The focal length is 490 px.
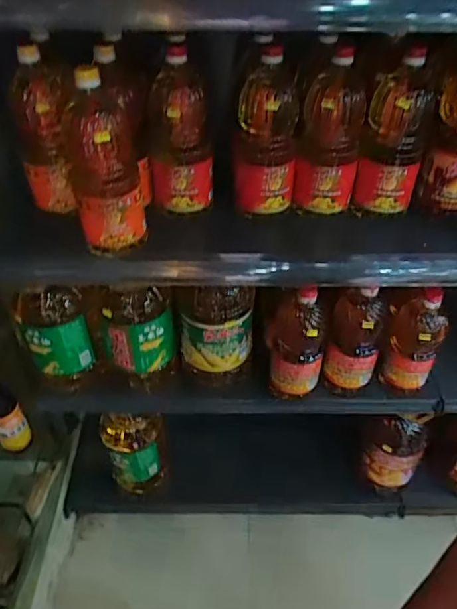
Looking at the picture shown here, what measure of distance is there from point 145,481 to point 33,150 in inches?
34.55

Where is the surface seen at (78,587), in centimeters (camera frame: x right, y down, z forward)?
(-41.2, 77.9, 134.6)

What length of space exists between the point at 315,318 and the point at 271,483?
2.159ft

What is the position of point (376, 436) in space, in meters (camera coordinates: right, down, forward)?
(0.399, 0.356, 1.321)

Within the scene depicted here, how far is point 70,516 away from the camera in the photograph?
4.415 feet

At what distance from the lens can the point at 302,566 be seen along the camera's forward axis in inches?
56.59

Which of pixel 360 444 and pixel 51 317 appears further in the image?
pixel 360 444

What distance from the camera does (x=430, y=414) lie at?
1.087m

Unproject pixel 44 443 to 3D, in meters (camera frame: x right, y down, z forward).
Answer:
(-0.486, 0.367, 1.290)

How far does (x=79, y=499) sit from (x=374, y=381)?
868 mm

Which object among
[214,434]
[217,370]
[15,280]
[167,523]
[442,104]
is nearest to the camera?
[442,104]

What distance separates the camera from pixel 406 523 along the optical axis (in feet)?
4.560

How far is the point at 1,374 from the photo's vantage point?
1.027m

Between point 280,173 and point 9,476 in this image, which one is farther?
point 9,476

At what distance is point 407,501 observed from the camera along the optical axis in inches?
50.64

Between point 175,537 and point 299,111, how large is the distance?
123.3 centimetres

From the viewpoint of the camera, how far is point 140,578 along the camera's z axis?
140.2cm

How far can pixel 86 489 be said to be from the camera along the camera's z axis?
1.367 meters

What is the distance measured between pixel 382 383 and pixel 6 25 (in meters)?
0.939

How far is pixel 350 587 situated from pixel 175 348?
0.944 metres

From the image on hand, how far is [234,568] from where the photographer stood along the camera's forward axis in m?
1.445

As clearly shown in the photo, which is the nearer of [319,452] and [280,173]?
[280,173]

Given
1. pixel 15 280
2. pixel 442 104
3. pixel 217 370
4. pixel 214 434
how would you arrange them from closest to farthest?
1. pixel 442 104
2. pixel 15 280
3. pixel 217 370
4. pixel 214 434
